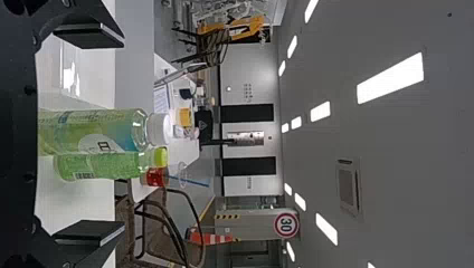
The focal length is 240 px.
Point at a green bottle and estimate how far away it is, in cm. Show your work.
Location: (114, 165)
Edges: (55, 169), (167, 161)
Apparent size = √((167 − 55)² + (169 − 161)²) = 112 px
Actual size ≈ 15.6 cm
Depth = focal length × actual size ÷ apparent size = 240 × 15.6 ÷ 112 = 33.4 cm
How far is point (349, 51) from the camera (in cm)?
369.7
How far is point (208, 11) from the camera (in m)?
4.89
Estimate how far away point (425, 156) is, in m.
2.24
